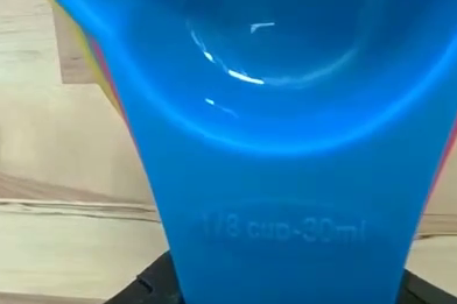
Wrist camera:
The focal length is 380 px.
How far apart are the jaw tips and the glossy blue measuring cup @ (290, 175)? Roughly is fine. I estimate 0.06 meters.
